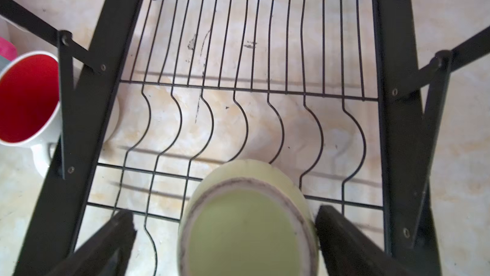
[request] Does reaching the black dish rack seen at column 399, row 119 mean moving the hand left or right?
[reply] right
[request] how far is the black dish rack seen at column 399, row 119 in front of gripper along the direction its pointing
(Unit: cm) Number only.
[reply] 8.6
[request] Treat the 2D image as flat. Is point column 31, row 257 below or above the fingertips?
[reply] below
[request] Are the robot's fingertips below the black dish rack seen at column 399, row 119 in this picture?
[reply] yes
